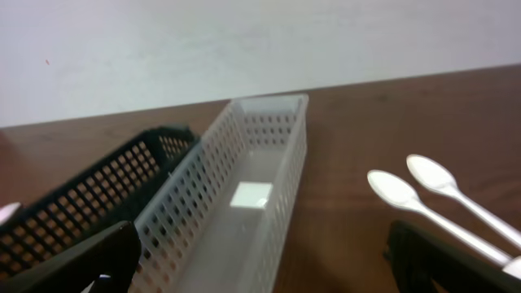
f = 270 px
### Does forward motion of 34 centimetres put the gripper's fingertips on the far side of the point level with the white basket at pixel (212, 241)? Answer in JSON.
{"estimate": true}

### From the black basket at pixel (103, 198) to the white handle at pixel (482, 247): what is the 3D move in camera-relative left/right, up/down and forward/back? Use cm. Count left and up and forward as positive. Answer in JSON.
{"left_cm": -43.3, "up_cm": -1.7, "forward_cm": -14.1}

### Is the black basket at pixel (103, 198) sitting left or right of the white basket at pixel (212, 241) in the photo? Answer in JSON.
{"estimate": "left"}

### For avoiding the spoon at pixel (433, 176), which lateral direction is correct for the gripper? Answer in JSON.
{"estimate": "left"}

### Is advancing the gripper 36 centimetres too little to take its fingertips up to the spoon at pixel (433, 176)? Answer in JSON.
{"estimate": false}

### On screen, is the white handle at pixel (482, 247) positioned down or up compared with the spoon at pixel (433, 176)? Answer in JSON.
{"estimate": "down"}

